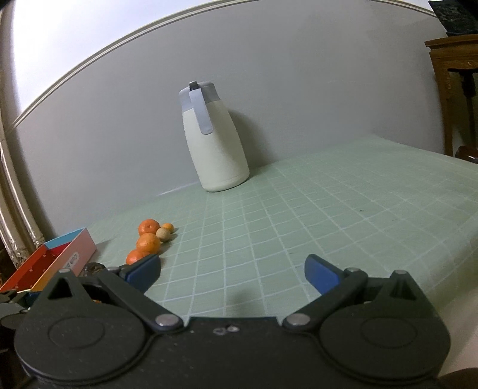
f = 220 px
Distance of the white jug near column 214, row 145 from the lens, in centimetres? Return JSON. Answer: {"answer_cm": 51}
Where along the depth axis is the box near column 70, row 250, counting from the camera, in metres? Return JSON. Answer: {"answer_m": 0.36}
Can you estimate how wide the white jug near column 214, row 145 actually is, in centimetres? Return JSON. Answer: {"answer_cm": 12}
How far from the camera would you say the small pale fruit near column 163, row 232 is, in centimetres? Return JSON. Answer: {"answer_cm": 38}
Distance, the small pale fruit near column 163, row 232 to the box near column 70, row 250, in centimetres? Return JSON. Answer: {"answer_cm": 21}
